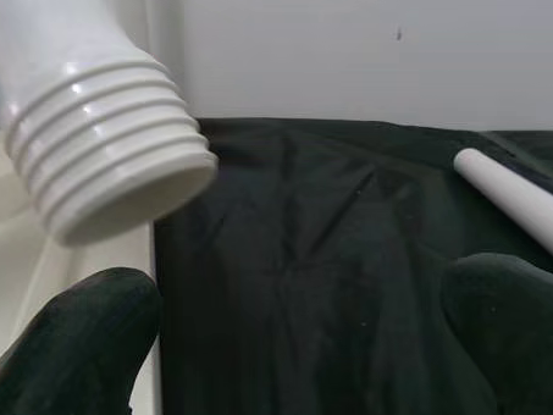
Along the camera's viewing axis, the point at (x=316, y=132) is 20.0 in out.
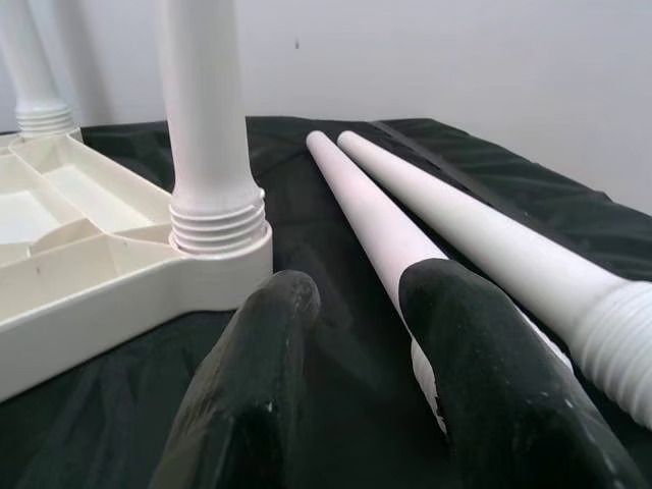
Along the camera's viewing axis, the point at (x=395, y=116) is 21.5 in out.
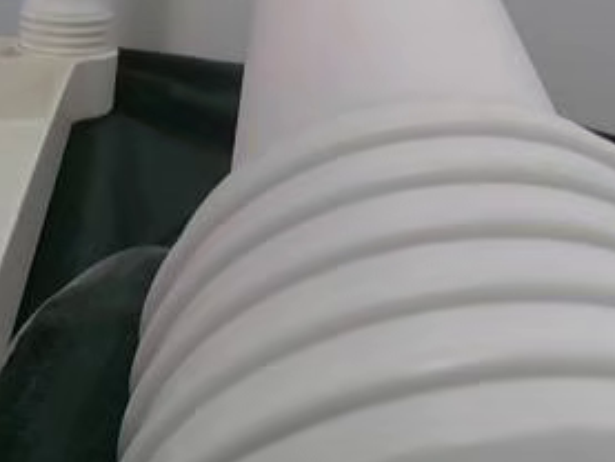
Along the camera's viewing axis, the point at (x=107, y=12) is 19.5 in out.
